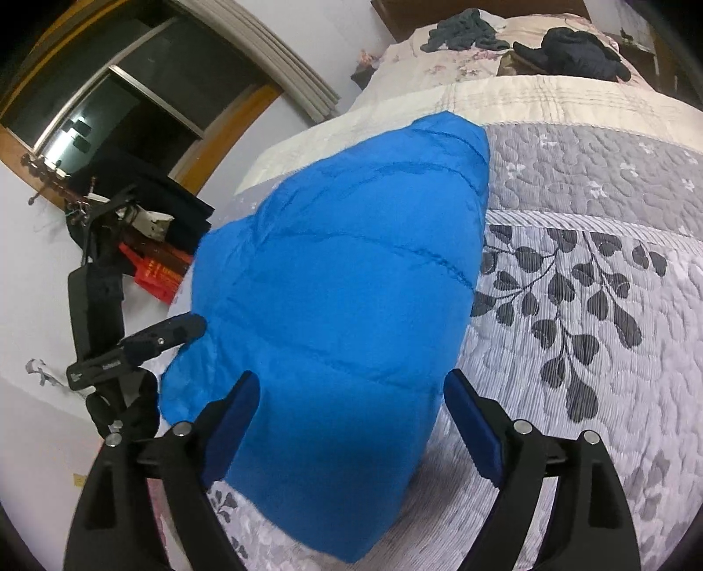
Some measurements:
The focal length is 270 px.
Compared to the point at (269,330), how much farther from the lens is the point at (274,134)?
134.5 cm
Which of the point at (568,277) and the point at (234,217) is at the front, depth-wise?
the point at (568,277)
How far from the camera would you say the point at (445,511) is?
13.6 cm
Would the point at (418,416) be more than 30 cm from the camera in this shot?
no
